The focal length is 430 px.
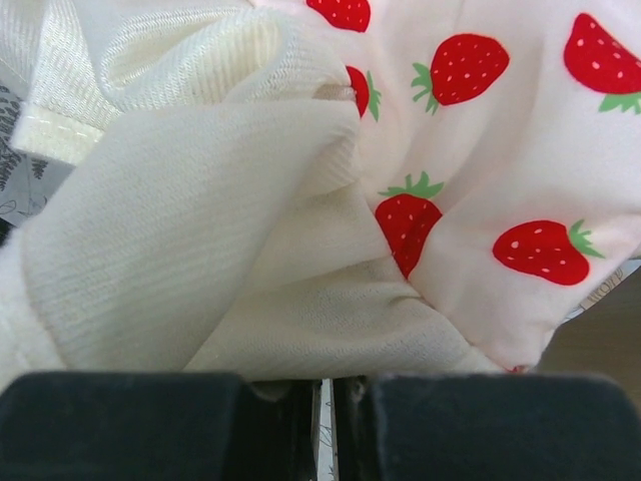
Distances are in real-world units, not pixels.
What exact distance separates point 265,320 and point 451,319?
0.036m

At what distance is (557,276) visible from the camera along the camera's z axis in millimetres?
82

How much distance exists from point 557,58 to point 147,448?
3.56 inches

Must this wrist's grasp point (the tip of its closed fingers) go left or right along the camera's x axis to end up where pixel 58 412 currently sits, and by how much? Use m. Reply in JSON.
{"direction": "left", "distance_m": 0.021}

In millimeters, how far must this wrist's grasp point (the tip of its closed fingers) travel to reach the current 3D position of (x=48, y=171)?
174

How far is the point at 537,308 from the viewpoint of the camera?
0.267 feet

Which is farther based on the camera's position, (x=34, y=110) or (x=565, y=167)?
(x=34, y=110)

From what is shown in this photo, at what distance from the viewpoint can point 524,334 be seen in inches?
3.19

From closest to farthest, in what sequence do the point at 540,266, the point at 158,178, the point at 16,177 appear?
1. the point at 158,178
2. the point at 540,266
3. the point at 16,177

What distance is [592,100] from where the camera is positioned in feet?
0.258

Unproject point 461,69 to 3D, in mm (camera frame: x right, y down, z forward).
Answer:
(29, -35, 88)

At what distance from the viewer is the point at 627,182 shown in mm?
77

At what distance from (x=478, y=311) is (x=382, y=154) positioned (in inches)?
1.43

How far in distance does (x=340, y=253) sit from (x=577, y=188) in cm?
4.5

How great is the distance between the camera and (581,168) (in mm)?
78

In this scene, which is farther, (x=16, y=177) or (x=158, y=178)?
(x=16, y=177)

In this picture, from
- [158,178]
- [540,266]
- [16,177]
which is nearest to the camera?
[158,178]

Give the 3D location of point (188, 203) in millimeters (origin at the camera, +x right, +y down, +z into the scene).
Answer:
(-19, -5, 62)

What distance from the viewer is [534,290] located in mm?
82

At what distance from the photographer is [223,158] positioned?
0.207 ft

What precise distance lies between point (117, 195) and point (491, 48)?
7.5 cm

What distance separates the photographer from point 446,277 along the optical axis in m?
0.086

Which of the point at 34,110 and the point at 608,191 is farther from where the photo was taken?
the point at 34,110

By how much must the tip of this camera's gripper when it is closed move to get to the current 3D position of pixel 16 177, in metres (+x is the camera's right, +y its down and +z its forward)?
(-0.161, -0.053, 0.079)

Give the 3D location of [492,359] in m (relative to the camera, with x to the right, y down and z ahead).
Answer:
(0.033, 0.023, 0.083)

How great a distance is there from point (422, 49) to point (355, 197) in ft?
0.116

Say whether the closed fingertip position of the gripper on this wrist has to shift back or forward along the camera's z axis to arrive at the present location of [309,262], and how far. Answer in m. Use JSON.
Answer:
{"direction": "back", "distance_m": 0.072}
